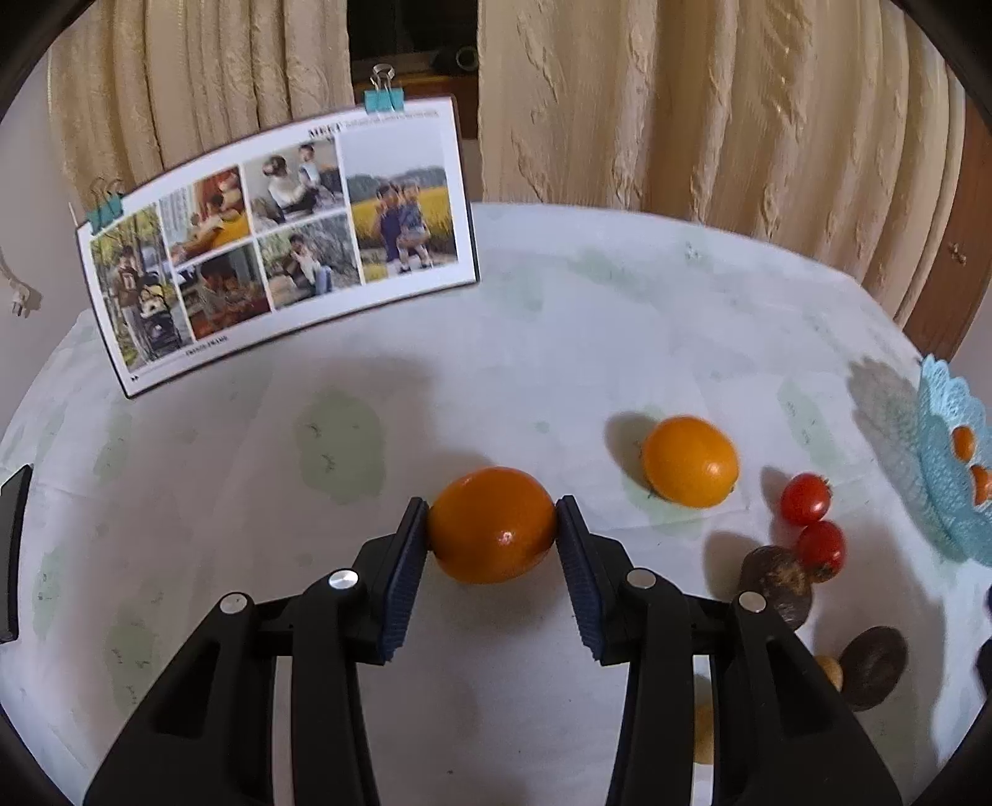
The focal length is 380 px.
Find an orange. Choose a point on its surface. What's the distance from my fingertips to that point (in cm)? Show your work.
Where the fingertips would meet: at (491, 508), depth ≈ 13.1 cm
Orange: at (490, 524), depth ≈ 10.6 cm
Ahead = object depth − fingertip depth = 10.6 − 13.1 = -2.5 cm
Right of the fingertips ≈ 0.0 cm
Down from the fingertips ≈ -0.2 cm
Distance = √(ahead² + right² + down²) = √((-2.5)² + 0.0² + (-0.2)²) = 2.5 cm
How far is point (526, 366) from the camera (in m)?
0.21
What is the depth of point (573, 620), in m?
0.12
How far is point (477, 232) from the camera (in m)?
0.31
